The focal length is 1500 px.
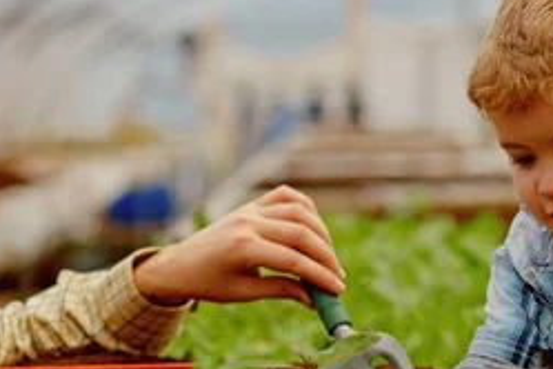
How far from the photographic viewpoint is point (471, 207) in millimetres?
7170

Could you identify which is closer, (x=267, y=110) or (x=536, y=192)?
(x=536, y=192)

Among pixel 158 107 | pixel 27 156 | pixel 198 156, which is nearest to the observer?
pixel 27 156

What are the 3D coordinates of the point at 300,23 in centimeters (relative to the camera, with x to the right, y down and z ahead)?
(47, -309, 2889)

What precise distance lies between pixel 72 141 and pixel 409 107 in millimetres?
8079

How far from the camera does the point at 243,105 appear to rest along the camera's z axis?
81.1 feet

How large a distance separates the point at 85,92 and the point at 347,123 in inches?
165

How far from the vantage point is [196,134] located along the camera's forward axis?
80.5 ft

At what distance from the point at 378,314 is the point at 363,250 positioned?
0.93 metres

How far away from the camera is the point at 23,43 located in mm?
16832

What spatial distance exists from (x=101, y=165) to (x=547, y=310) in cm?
1181

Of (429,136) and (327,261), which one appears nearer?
(327,261)

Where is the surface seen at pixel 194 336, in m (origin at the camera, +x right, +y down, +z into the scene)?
(-0.20, 0.37, 3.60)

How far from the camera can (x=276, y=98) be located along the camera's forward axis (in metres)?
24.9

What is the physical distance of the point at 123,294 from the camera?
2819 mm

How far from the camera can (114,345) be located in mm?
2851

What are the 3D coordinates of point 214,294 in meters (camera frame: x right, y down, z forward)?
(-0.11, 0.20, 2.66)

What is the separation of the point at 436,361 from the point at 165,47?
25664 millimetres

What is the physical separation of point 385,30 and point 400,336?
21782 millimetres

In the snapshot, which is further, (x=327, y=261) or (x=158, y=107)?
(x=158, y=107)

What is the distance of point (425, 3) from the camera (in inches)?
1149

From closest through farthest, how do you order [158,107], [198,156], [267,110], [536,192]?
[536,192] → [198,156] → [267,110] → [158,107]

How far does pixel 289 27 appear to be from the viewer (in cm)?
2880
